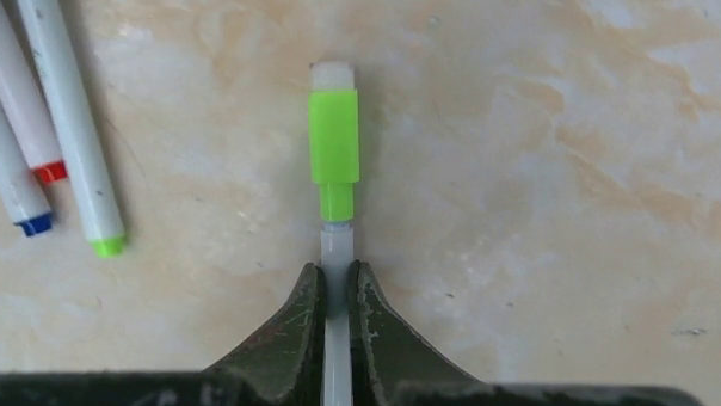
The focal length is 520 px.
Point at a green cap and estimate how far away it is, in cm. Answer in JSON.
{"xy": [332, 104], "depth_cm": 13.1}
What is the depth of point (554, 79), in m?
0.142
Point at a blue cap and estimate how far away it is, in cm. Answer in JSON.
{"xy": [37, 225], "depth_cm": 14.2}
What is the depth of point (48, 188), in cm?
14.7
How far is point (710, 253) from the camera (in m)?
0.151
